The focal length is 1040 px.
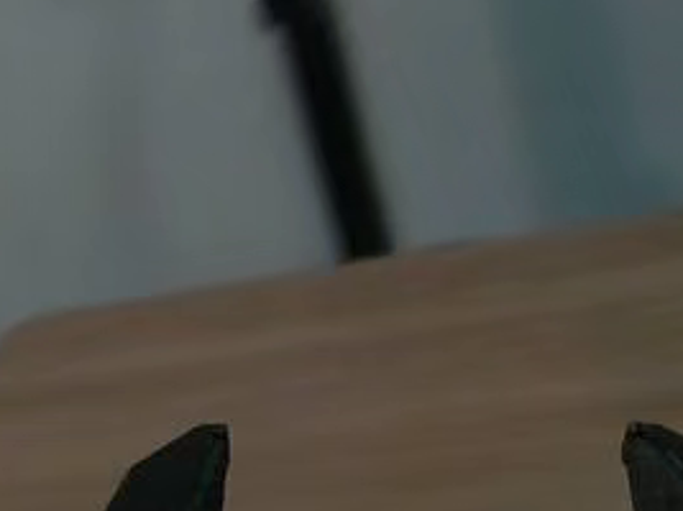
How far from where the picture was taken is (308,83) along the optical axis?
0.936m

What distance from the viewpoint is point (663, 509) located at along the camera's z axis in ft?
0.310

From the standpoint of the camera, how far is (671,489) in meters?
0.091

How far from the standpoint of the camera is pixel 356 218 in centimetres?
99.6

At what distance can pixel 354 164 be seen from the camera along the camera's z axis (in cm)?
96.9
